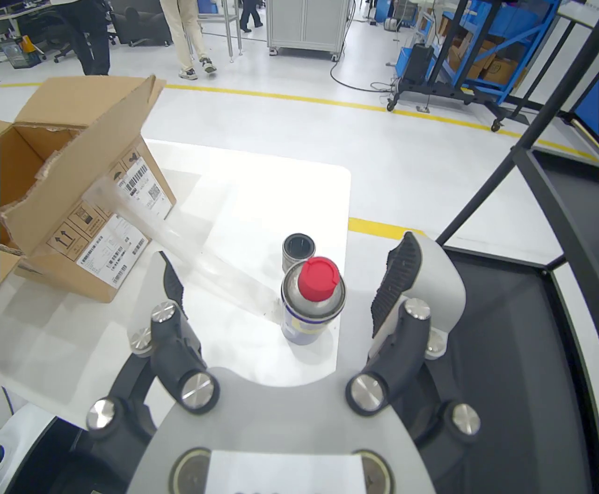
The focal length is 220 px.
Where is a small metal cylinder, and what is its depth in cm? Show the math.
Position in the image: (298, 248)
Edge pixels: (282, 257), (311, 238)
Apparent size = √((311 − 282)² + (257 − 238)²) = 35 px
Actual size ≈ 5.4 cm
Depth = focal length × actual size / apparent size = 220 × 5.4 / 35 = 33.9 cm
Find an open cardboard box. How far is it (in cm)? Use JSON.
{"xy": [70, 187], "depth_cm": 23.9}
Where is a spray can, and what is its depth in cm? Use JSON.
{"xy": [313, 299], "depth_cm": 19.6}
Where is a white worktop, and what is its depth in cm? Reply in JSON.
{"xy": [243, 196], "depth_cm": 49.3}
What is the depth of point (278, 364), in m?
0.315
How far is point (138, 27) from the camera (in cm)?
286.7
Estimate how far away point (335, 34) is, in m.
2.496
